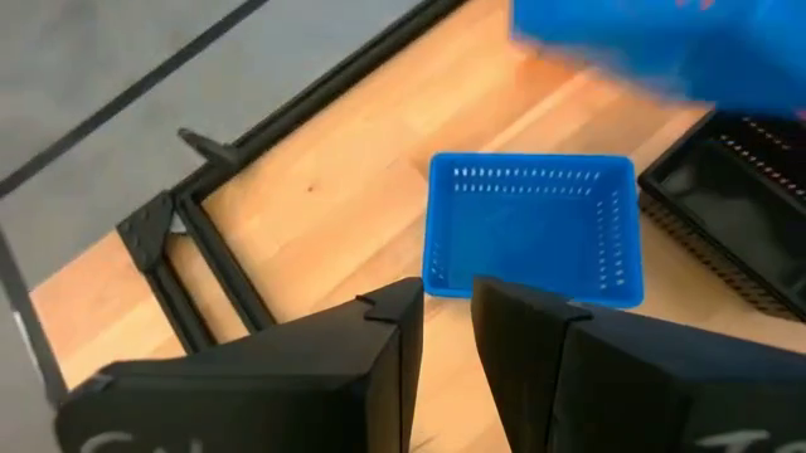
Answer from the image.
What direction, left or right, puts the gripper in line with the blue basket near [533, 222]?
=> Right.
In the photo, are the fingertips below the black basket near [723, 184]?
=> Yes.
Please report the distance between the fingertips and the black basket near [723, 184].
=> 37.4 centimeters.
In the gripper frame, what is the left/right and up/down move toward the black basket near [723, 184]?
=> Right 27.1 centimeters, then down 2.9 centimeters.
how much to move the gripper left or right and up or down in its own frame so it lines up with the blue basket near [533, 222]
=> Right 10.3 centimeters, then down 6.3 centimeters.
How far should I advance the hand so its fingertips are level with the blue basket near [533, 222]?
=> 25.2 centimeters.
